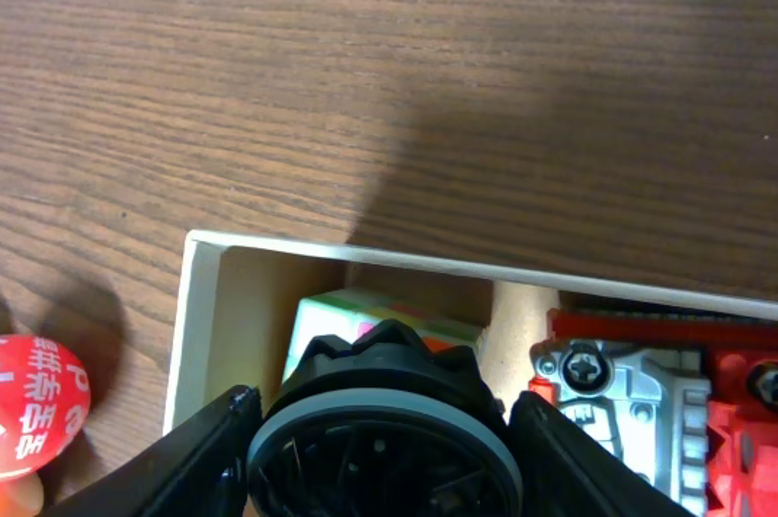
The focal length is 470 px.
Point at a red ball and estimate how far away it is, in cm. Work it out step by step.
Position in the image: (6, 387)
Endpoints: (5, 336), (5, 479)
Size in the image = 479 − 336 = 143 px
Real size ≈ 5.9 cm
Distance from the camera = focal length × real size / size in the image = 470 × 5.9 / 143 = 19.4 cm
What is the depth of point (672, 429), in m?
0.114
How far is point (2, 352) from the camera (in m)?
0.197
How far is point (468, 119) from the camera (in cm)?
18.9
